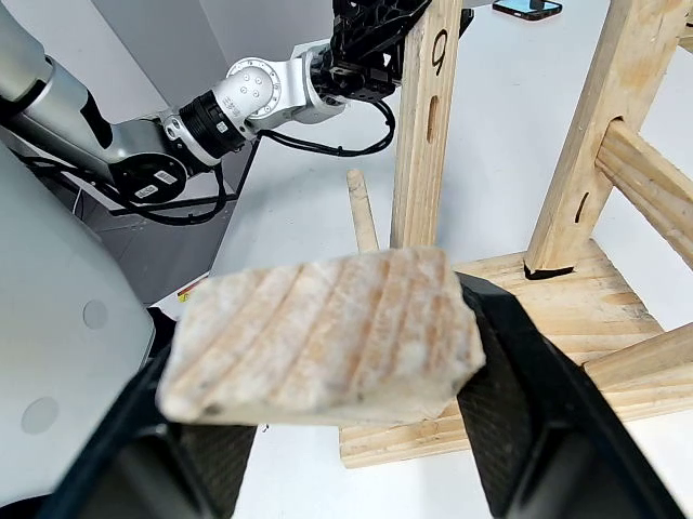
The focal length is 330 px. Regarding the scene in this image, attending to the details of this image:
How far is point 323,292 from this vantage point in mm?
65

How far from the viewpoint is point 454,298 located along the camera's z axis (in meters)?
0.07

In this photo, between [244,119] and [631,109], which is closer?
[631,109]

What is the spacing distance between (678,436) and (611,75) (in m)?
0.23

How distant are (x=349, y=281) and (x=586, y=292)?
26.6cm

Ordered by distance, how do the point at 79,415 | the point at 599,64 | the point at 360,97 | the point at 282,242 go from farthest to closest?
the point at 282,242, the point at 360,97, the point at 79,415, the point at 599,64

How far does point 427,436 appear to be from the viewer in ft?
0.76

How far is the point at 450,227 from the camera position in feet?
1.25

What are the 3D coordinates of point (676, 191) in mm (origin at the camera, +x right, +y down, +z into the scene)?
(144, -36, 144)

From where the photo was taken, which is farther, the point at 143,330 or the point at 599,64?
the point at 143,330

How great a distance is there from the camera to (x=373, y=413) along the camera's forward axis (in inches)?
2.46

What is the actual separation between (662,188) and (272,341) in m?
0.19

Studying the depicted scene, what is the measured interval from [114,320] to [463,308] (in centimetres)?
28.5

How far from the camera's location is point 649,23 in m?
0.14

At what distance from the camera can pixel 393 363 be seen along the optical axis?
5.8 cm

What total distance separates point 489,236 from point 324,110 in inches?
8.64

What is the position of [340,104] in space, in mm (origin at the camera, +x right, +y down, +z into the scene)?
(-12, -168, 329)

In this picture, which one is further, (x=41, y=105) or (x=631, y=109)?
(x=41, y=105)

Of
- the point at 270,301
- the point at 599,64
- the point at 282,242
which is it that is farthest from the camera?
the point at 282,242

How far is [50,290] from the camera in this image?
213mm

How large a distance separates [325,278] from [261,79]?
32.3 cm

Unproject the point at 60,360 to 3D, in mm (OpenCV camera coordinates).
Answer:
(-190, 58, 213)

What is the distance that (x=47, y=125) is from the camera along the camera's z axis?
26.2 cm
